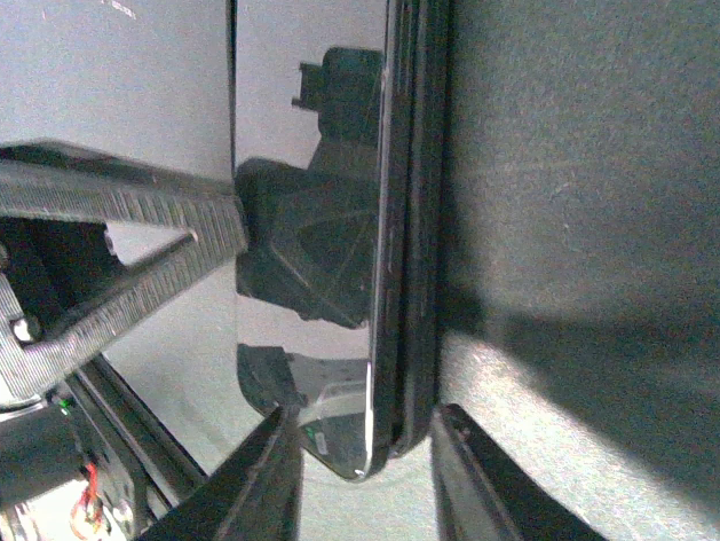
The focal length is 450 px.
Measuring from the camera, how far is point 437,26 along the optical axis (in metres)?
0.102

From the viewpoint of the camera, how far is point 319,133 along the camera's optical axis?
0.117m

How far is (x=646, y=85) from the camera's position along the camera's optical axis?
3.22 inches

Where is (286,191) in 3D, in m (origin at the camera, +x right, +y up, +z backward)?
(-0.021, 0.022, -0.128)

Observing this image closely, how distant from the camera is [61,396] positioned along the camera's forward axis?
0.368 meters

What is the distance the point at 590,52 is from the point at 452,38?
0.032 m

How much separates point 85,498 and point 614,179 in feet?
1.428

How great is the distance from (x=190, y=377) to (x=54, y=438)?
17.7 centimetres

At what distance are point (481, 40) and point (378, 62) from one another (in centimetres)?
2.3

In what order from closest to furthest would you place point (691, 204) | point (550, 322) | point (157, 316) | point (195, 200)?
point (691, 204), point (550, 322), point (195, 200), point (157, 316)

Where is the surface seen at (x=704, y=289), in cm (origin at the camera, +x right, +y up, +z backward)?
(6.2, -0.3, -8.1)

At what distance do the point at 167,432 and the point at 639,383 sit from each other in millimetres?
255

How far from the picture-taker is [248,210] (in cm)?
14.2

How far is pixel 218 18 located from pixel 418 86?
0.336 ft

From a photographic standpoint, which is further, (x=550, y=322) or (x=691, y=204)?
(x=550, y=322)

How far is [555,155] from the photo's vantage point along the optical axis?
9.4 centimetres

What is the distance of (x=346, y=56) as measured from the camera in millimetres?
109

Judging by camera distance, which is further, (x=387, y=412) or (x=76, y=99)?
(x=76, y=99)

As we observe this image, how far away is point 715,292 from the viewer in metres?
0.080

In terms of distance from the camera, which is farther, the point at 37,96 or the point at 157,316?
the point at 37,96

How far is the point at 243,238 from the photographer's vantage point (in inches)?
5.37

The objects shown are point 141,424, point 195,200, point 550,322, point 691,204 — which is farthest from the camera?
point 141,424

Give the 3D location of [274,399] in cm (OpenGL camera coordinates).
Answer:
(-2.8, -4.2, -14.5)
